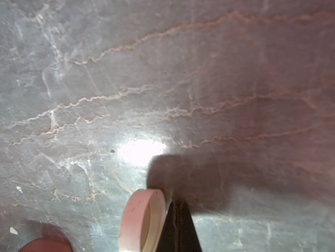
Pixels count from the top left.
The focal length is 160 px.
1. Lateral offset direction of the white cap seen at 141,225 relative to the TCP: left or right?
Left
